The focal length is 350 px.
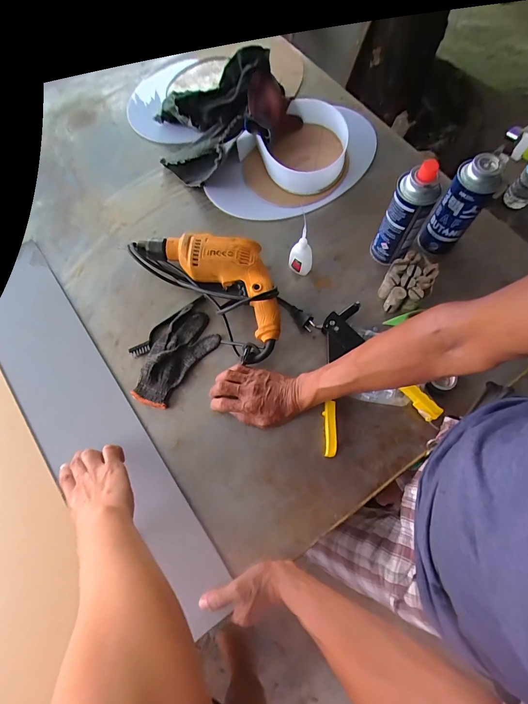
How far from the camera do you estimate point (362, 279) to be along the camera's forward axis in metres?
0.660

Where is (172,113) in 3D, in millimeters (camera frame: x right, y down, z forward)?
(-194, -507, 735)

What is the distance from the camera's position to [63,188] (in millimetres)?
753

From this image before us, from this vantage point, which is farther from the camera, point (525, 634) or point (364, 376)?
point (364, 376)

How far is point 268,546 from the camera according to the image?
0.508 meters

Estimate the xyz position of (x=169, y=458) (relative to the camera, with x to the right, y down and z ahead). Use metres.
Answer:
(-0.149, 0.168, 0.547)

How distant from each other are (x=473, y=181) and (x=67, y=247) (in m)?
0.716

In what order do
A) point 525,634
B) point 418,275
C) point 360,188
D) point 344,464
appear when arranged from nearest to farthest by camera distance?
point 525,634, point 344,464, point 418,275, point 360,188

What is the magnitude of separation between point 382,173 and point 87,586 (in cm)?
82.5

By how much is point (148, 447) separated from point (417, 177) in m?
0.573

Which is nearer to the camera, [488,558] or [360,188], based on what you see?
[488,558]

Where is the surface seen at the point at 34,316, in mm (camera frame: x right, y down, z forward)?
(-420, -65, 634)

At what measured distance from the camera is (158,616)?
247 millimetres

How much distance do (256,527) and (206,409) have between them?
0.194 meters

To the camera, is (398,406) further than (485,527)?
Yes

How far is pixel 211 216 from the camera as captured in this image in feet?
2.358

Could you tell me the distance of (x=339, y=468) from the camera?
1.788ft

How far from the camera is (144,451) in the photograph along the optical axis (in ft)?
1.811

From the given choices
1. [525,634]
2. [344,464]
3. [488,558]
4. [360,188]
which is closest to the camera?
[525,634]

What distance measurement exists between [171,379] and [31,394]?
0.239 meters

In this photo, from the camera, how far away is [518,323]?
289 mm

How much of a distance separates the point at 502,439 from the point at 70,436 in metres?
0.598

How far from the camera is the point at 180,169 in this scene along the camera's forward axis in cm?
72.6
